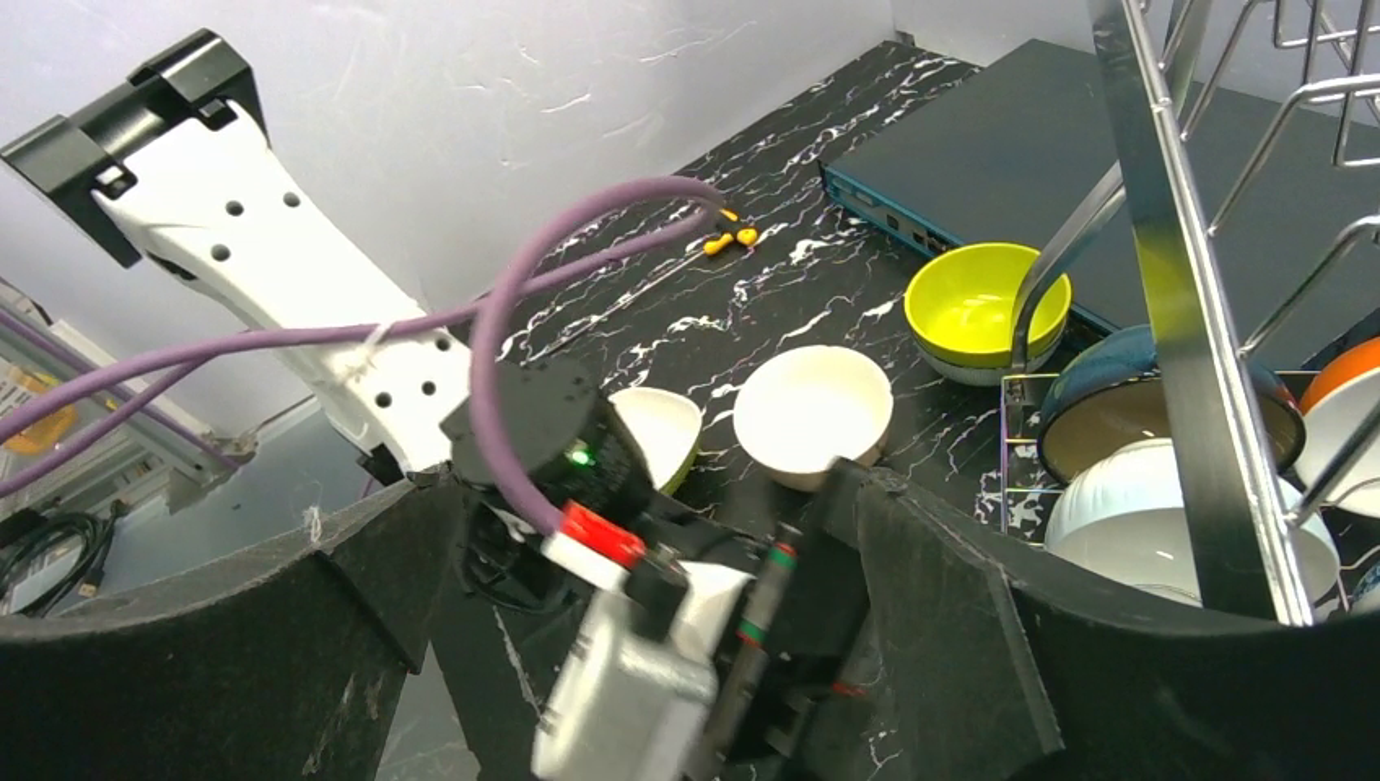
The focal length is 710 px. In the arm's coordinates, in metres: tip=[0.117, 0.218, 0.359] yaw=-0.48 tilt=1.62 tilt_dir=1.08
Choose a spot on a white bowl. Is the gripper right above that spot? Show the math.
White bowl: at (812, 407)
Where the gripper would land: (746, 630)
Error right in the picture: about 0.011 m
Error up in the picture: about 0.277 m
Picture right, in the arm's axes = (cos(yaw), sin(yaw)) = (cos(-0.48), sin(-0.48)) = (0.887, -0.462)
Picture up, in the arm's axes = (-sin(yaw), cos(yaw)) = (0.462, 0.887)
Move = error right * picture right + error up * picture up = 0.011 * (0.887, -0.462) + 0.277 * (0.462, 0.887) = (0.138, 0.241) m
Target = tip + move = (0.117, 0.218) + (0.138, 0.241) = (0.255, 0.459) m
Length of the move = sqrt(0.138^2 + 0.241^2) = 0.278 m
Lined up (within 0.02 m)? 0.278 >= 0.02, so no
